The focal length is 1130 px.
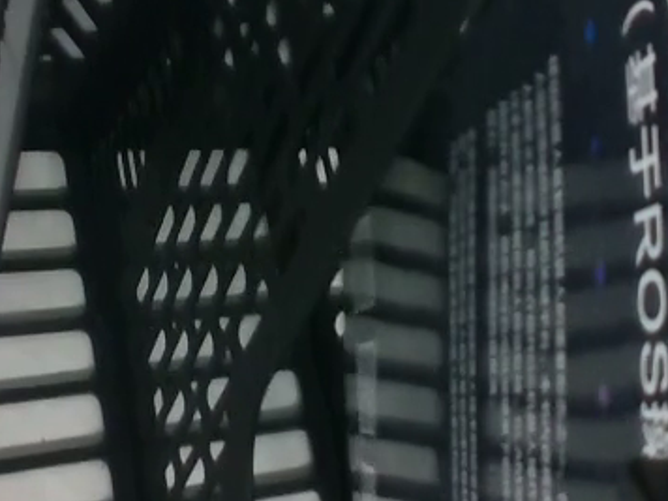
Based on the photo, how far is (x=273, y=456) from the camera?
44.1cm

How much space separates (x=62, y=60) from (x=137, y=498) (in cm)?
17.3

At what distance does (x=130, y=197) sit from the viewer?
1.413 ft

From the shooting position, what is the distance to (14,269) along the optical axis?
0.46m

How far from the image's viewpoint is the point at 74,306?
46.7cm

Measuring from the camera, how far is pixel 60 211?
18.94 inches

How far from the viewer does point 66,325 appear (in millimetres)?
462

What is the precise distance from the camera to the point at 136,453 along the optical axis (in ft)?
1.47

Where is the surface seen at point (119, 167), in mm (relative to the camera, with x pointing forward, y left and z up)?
(441, 84, 32)

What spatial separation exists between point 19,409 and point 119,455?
4.2 centimetres

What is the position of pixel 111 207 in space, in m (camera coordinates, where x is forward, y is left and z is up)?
(0.449, 0.088, 0.017)

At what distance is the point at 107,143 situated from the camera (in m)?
0.45

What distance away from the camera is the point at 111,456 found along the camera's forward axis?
0.45 meters

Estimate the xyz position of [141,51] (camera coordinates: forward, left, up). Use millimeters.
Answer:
(401, 68, 71)
